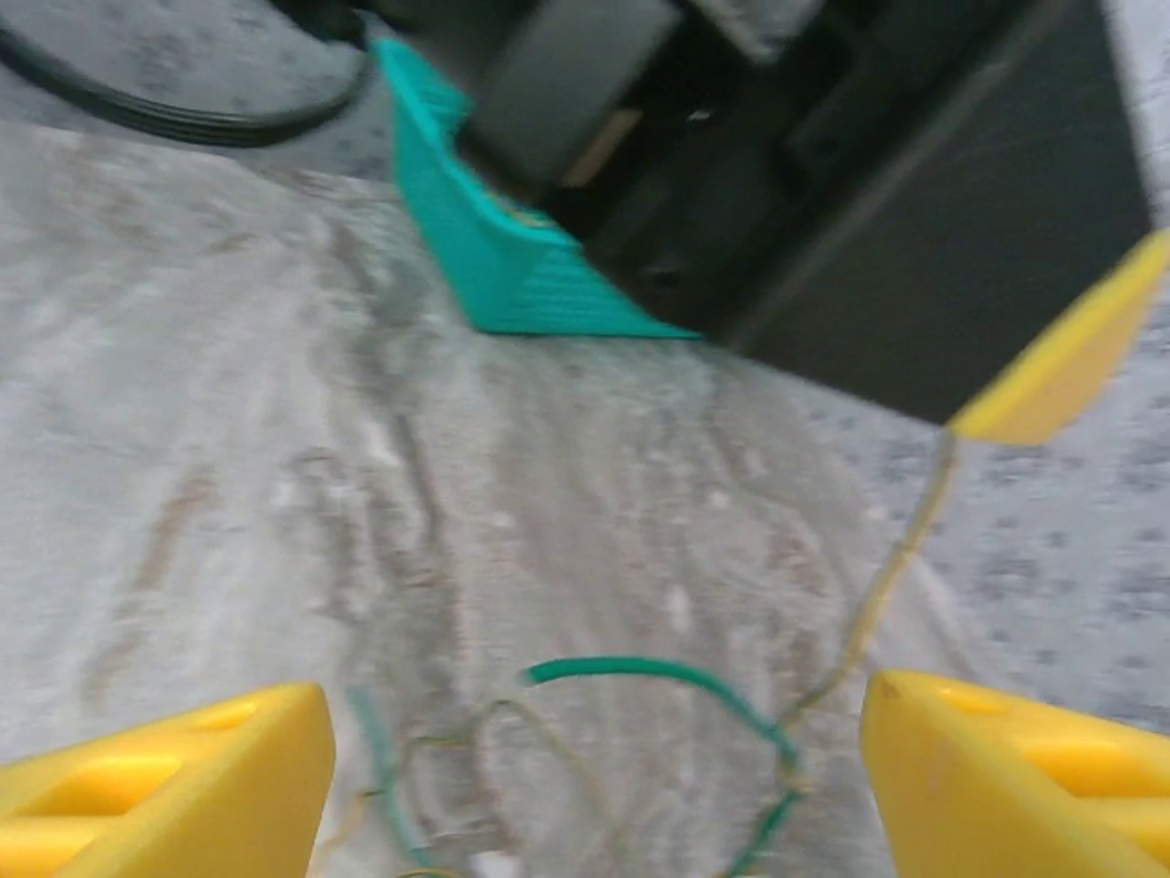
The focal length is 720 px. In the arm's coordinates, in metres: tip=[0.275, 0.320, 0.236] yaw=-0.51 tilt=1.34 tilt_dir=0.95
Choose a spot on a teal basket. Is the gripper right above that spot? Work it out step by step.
Teal basket: pixel (521, 278)
Where the gripper would land: below the image
Error right in the image ≈ 0.016 m
Error up in the image ≈ 0.378 m
Image right, in the arm's axes = (cos(yaw), sin(yaw)) = (cos(-0.51), sin(-0.51)) = (0.873, -0.488)
Image up, in the arm's axes = (-sin(yaw), cos(yaw)) = (0.488, 0.873)
Move = error right * image right + error up * image up = 0.016 * (0.873, -0.488) + 0.378 * (0.488, 0.873) = (0.198, 0.322) m
New position = tip + move = (0.275, 0.320) + (0.198, 0.322) = (0.473, 0.642) m
Length of the move = sqrt(0.198^2 + 0.322^2) = 0.378 m
Lined up (within 0.02 m)? 0.378 >= 0.02, so no
